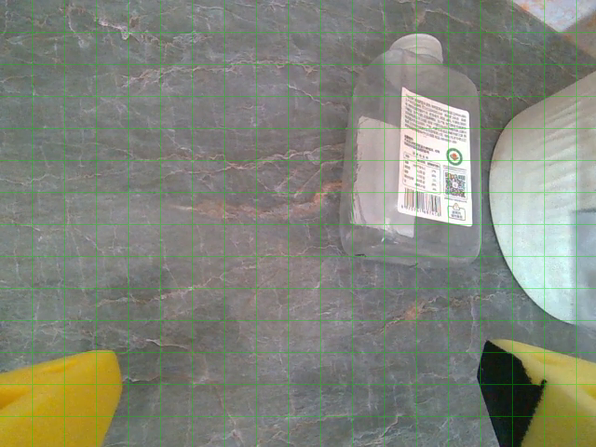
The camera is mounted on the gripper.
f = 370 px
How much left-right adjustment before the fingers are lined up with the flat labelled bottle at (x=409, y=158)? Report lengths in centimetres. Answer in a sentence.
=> That's 7.0 cm right.
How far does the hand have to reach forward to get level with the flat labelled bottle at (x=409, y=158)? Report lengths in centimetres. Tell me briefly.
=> 15.7 cm.
